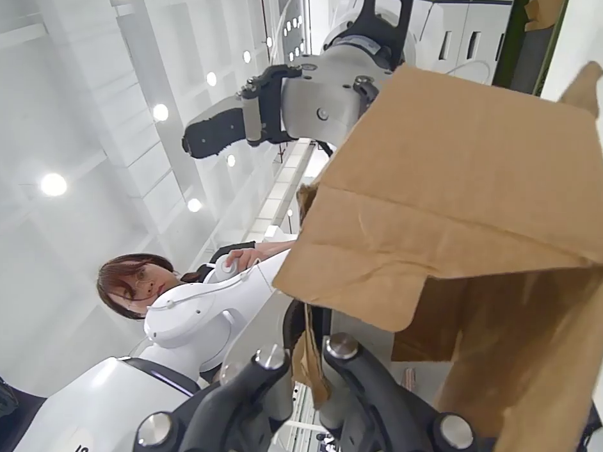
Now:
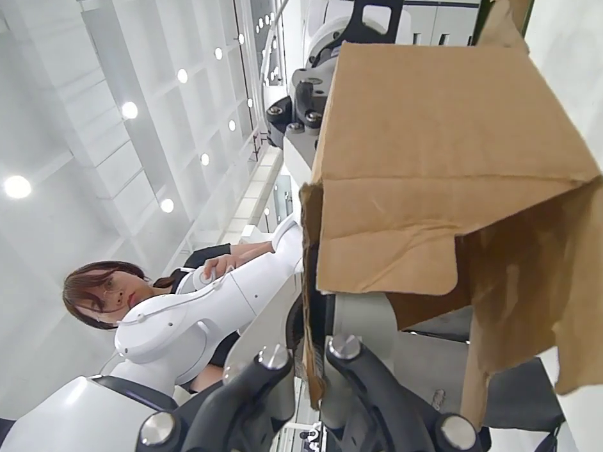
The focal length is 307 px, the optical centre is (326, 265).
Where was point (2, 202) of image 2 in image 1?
[39, 199]
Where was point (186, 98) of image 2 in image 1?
[215, 101]
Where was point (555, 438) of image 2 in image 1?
[585, 447]
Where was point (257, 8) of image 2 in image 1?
[285, 11]
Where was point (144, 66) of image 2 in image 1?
[175, 69]
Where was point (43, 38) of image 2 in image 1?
[81, 42]
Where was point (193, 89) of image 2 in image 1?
[221, 91]
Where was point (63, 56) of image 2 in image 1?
[99, 59]
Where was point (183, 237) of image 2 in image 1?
[208, 236]
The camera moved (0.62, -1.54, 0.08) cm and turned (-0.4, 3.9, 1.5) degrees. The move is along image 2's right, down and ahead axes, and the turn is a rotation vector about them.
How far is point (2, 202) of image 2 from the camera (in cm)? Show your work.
In image 1: (39, 199)
Lens distortion: too large to triangulate
Depth ≈ 285.8 cm
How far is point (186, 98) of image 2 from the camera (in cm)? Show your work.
In image 1: (215, 101)
Lens distortion: small
Corrected for the turn = (215, 101) rotated by (0.4, -3.9, -1.5) degrees = (186, 97)
Parallax in y = 97 − 98 = -1 px, too small to triangulate
Depth ≈ 466.0 cm
